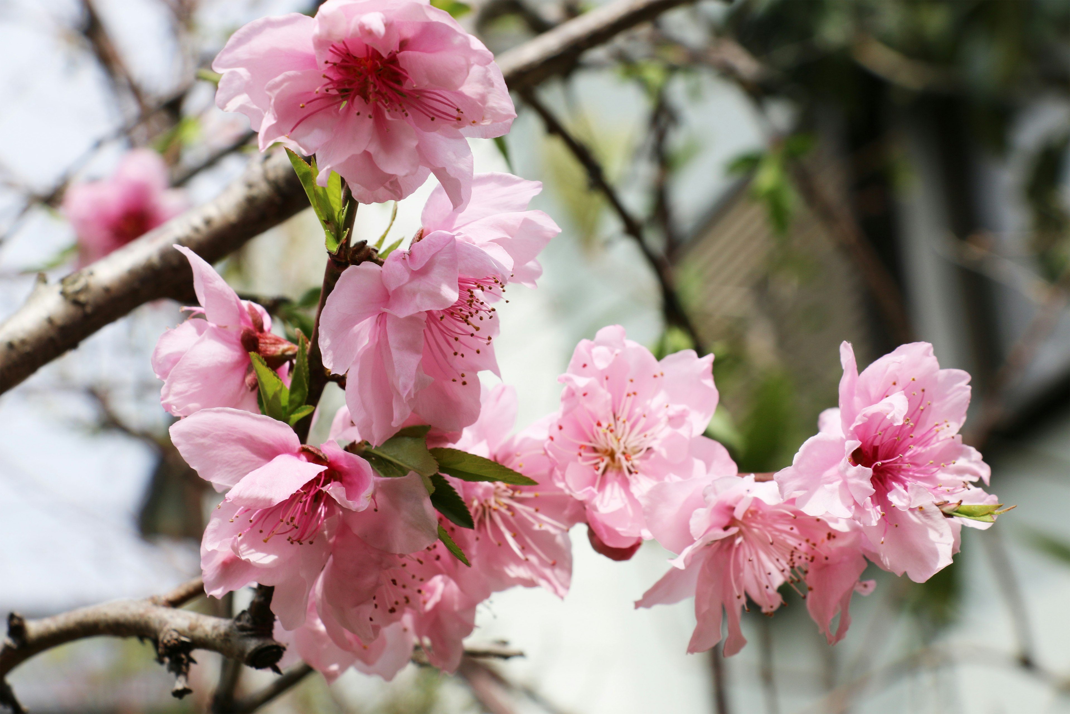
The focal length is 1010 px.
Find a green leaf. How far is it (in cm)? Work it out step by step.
Position in the image: (477, 468)
Opposite edges: (431, 454), (537, 484)
Size in pixels = sqrt((537 - 431)^2 + (484 - 454)^2) = 110 px
True size: about 1.8 cm
Distance = focal length * true size / size in pixels = 1010 * 1.8 / 110 = 16.5 cm
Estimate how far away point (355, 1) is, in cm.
16.0
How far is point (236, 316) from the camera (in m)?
0.179
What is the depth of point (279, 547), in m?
0.165
